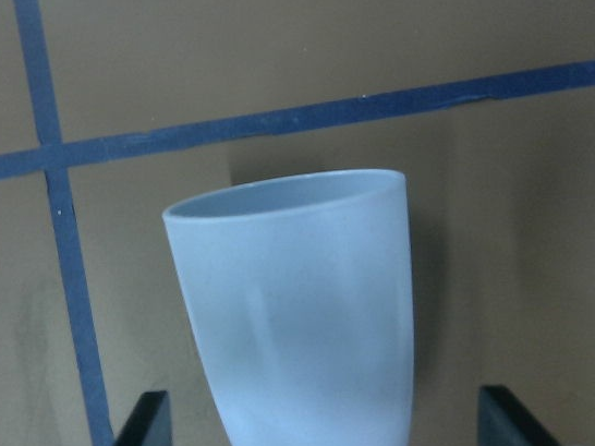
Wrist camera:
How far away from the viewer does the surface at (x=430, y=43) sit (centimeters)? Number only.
20.2
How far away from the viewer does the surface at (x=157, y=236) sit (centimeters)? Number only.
20.8
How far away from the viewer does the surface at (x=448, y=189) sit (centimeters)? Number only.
20.6
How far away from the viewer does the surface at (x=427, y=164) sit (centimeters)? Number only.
20.6
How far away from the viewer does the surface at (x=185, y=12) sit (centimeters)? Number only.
20.1
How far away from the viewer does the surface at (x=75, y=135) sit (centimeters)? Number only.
20.5
